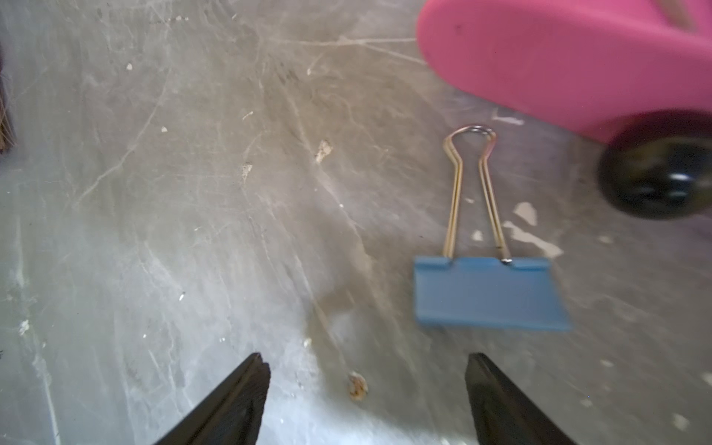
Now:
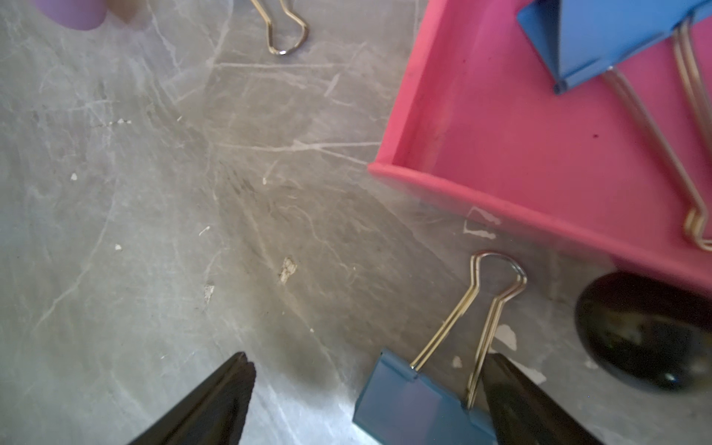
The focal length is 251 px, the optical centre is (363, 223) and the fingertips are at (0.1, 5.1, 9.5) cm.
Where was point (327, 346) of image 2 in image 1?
[354, 220]
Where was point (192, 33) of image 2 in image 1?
out of view
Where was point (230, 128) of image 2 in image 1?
[280, 25]
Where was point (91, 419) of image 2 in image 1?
[121, 286]
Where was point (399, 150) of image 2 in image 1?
out of view
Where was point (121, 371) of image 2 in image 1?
[155, 242]
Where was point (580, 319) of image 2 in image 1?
[602, 176]
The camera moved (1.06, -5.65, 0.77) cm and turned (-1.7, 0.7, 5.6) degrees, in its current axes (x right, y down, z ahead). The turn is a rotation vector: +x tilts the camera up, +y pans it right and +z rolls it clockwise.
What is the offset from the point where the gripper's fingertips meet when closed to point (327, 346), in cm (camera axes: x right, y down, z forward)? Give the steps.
Same point in image 1: (354, 220)
Lens distortion: small
With the camera's turn undone = (354, 220) rotated by (1.7, -0.7, -5.6) degrees = (350, 214)
Parallax in y = 214 - 346 = -132 px
Pixels from centre = 214 - 223 = -9 px
Depth = (focal length * move down - pixels from centre * move ahead) / parallax = (251 * (-5.65) - (-9) * 0.77) / (-132) = (-1418.15 - (-6.93)) / (-132) = -1411.22 / (-132) = 10.7 cm
Right of the camera: about -1.5 cm
Down from the camera: about 4.9 cm
Offset = (right, down, depth) - fingertips = (-1.5, 4.9, 10.7) - (0.1, 5.1, 9.5) = (-1.6, -0.2, 1.2) cm
Would the fingertips close on that exact spot? maybe
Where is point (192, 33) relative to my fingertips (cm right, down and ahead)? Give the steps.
Same point in image 1: out of view, so can't triangulate
Estimated depth: about 13.4 cm
Right of the camera: about -9.2 cm
Down from the camera: about -9.5 cm
Offset = (right, down, depth) - fingertips = (-9.2, -9.5, 13.4) - (0.1, 5.1, 9.5) = (-9.3, -14.6, 3.9) cm
Would the fingertips close on that exact spot? no
